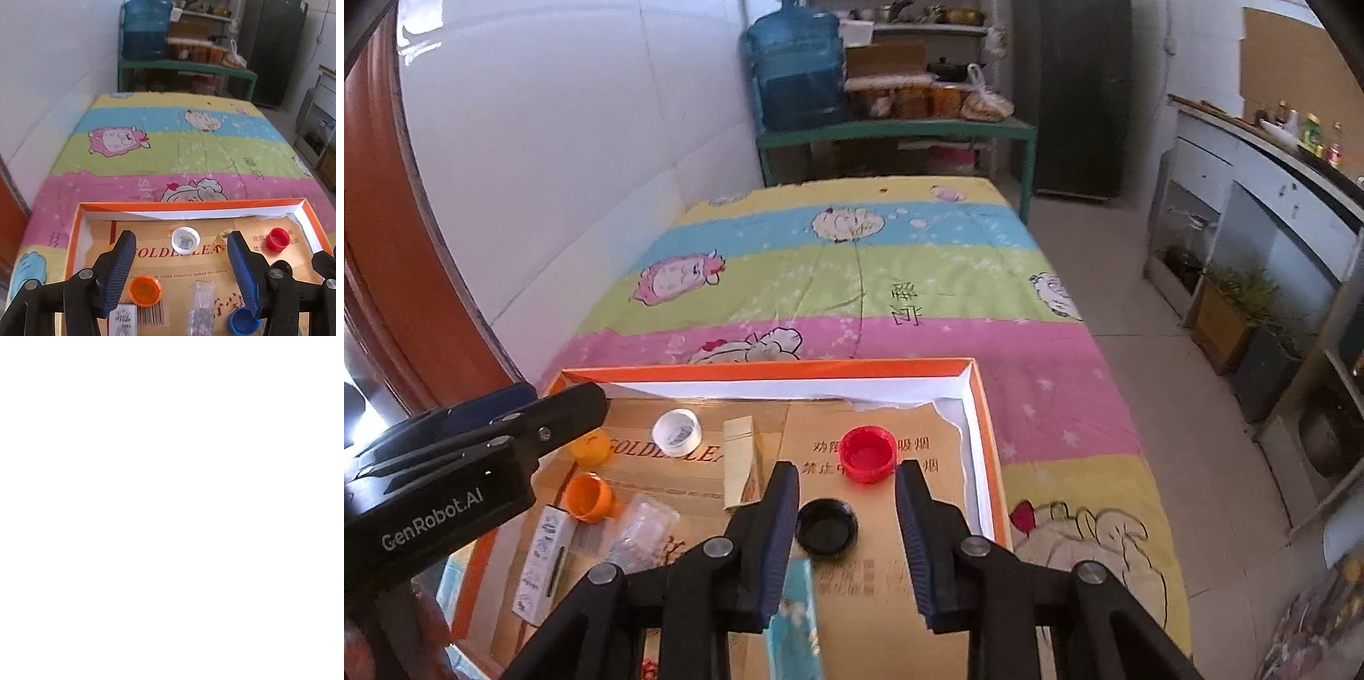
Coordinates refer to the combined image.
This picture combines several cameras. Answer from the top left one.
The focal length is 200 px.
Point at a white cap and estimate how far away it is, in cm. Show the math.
Position in the image: (185, 240)
Endpoints: (171, 241), (200, 241)
Apparent size = 200 - 171 = 29 px
Physical size ≈ 3.1 cm
Distance from the camera = focal length * physical size / apparent size = 200 * 3.1 / 29 = 21.4 cm
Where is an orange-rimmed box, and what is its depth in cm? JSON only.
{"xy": [75, 239], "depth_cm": 17.6}
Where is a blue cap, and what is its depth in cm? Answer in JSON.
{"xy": [243, 320], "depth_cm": 14.8}
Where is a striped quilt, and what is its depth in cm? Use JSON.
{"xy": [173, 142], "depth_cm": 36.5}
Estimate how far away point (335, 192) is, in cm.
111.8
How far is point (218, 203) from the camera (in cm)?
22.9
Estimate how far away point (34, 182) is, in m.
0.232
